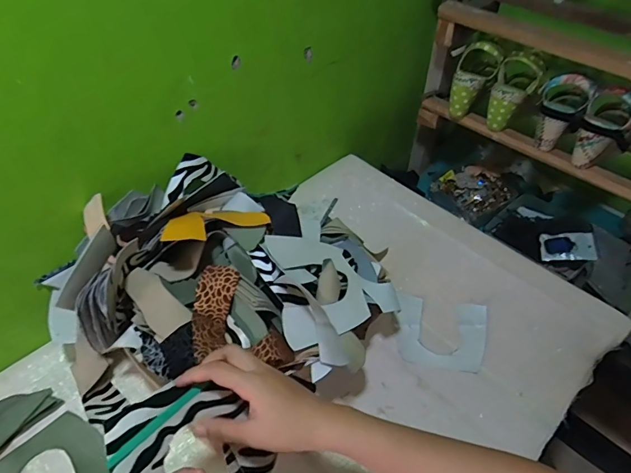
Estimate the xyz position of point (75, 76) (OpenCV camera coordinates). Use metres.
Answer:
(-0.276, -0.183, 0.497)

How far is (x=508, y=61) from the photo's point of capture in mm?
836

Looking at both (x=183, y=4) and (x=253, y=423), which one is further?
(x=183, y=4)

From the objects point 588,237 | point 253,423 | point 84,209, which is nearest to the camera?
point 253,423

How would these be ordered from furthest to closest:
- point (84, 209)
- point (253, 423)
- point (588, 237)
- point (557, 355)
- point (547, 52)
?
1. point (588, 237)
2. point (547, 52)
3. point (557, 355)
4. point (84, 209)
5. point (253, 423)

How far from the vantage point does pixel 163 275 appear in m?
0.545

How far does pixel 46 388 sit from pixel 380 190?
2.144ft

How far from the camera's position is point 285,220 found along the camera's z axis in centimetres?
59.5

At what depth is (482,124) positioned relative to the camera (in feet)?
2.877

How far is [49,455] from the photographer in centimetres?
54.8

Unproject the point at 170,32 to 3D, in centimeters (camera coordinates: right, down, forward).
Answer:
(-18.2, -25.6, 54.4)

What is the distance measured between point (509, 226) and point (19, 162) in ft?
2.850

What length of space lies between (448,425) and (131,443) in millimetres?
420

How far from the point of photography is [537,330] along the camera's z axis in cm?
68.7

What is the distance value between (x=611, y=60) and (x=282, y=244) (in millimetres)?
570

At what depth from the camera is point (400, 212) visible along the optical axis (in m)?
0.851

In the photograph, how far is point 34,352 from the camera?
64.9 centimetres

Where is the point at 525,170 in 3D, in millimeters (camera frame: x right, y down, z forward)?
(546, -171, 1126)

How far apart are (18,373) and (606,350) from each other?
0.876 meters

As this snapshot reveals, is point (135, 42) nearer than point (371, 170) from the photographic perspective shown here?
Yes

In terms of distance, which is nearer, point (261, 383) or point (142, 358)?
point (261, 383)

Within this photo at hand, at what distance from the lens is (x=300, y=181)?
0.892m

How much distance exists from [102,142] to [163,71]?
12.2cm
